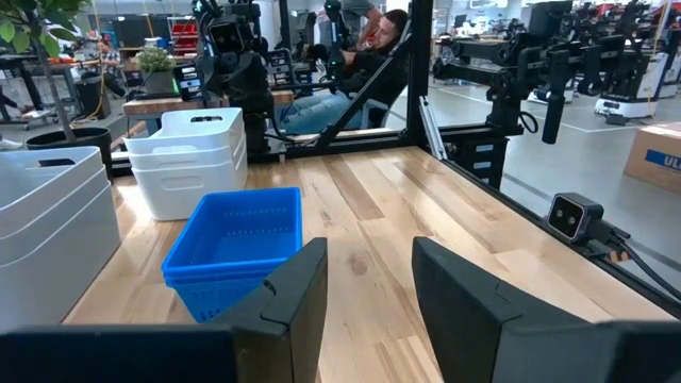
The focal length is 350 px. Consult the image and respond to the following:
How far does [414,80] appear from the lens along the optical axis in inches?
27.35

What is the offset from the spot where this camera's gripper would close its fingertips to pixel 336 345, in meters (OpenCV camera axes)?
(-0.015, 0.104, 0.170)

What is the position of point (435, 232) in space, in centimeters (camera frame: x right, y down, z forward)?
(11.6, 4.8, 43.2)

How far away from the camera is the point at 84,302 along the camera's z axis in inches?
13.19

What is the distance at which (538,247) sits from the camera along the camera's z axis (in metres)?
0.393

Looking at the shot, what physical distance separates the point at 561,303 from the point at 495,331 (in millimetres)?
314

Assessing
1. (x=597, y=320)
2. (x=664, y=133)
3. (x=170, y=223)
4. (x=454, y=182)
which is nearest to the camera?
(x=597, y=320)

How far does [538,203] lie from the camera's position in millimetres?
2182

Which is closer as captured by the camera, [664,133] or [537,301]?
[537,301]

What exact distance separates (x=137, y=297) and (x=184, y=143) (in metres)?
0.201

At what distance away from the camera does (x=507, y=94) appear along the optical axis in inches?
28.91

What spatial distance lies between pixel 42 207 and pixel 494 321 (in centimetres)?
38.3

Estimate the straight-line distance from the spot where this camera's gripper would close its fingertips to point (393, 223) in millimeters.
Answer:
351

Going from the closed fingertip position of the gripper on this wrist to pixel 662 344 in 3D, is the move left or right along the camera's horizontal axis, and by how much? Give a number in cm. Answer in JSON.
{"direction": "right", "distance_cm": 2.3}

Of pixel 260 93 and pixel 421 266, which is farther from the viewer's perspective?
pixel 260 93

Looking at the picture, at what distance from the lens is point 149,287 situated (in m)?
0.351

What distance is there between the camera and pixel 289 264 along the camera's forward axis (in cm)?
8.4

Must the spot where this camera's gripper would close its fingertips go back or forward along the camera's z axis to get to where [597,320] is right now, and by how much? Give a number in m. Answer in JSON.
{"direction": "forward", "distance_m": 0.183}

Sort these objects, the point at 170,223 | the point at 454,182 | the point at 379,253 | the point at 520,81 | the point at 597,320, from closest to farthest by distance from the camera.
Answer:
the point at 597,320
the point at 379,253
the point at 170,223
the point at 454,182
the point at 520,81

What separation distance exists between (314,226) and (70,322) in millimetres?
268

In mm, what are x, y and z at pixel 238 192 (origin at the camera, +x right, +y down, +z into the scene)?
(-121, -3, 401)

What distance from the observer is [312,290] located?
74 mm

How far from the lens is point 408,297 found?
327 millimetres

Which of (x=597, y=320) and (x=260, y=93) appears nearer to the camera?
(x=597, y=320)

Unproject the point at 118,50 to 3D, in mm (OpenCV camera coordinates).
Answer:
(-2046, -1312, 3106)

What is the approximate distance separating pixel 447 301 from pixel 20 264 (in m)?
0.363

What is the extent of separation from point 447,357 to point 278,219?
35.8 centimetres
